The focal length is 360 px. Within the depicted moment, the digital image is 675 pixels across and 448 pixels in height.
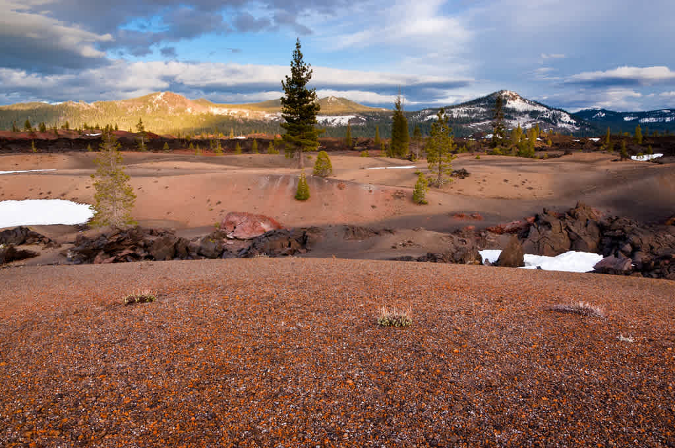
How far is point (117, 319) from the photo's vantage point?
266 inches

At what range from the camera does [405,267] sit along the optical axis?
40.1 ft

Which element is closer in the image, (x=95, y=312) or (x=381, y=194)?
(x=95, y=312)

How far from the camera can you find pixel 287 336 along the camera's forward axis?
235 inches

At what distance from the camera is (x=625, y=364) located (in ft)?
16.4

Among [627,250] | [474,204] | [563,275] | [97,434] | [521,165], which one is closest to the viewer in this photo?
[97,434]

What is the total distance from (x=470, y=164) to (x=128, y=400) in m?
60.3

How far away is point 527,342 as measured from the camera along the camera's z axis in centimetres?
573

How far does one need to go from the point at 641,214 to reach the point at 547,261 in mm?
20571

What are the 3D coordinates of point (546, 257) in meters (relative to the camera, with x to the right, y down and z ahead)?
(10.69, 1.74, 18.34)

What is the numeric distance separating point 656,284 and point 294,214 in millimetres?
25600

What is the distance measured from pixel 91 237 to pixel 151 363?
22.8 metres

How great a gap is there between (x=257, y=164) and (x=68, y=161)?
97.5 feet

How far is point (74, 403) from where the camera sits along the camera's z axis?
4.21 metres

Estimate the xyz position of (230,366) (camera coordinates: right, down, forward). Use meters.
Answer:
(-1.51, 2.01, 5.04)

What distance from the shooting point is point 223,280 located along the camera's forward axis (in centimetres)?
988

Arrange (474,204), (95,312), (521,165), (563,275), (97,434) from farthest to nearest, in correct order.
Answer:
1. (521,165)
2. (474,204)
3. (563,275)
4. (95,312)
5. (97,434)

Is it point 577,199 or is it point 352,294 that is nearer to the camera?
point 352,294

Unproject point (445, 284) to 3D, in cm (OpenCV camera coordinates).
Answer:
(288, 160, 952)

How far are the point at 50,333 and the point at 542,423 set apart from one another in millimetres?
7505

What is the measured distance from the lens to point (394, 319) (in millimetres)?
6414

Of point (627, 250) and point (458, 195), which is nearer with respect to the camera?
point (627, 250)

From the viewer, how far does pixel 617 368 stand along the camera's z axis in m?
4.88
